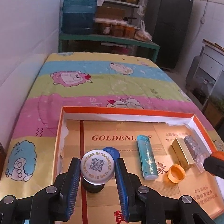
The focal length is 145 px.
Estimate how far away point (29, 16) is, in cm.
27.7
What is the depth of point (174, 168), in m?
0.204
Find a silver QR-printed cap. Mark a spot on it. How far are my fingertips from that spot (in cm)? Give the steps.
Where the fingertips would meet: pixel (98, 161), depth ≈ 13.1 cm
Silver QR-printed cap: pixel (97, 167), depth ≈ 11.6 cm
Forward = object depth − fingertip depth = 11.6 − 13.1 = -1.5 cm
Right of the fingertips ≈ -0.1 cm
Down from the fingertips ≈ 0.1 cm
Straight-line distance = √(forward² + right² + down²) = √((-1.5)² + (-0.1)² + 0.1²) = 1.5 cm
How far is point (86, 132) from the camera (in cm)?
25.7
